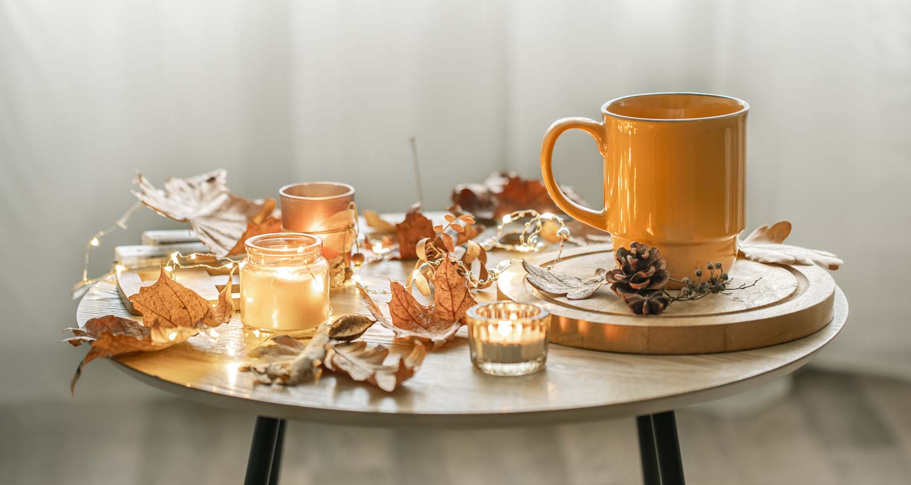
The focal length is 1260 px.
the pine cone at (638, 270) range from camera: 755 millimetres
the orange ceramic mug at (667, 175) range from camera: 761 millimetres
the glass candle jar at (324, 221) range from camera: 873 millimetres
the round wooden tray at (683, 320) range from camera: 725 millimetres
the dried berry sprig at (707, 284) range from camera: 763 millimetres
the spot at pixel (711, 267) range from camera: 767 millimetres
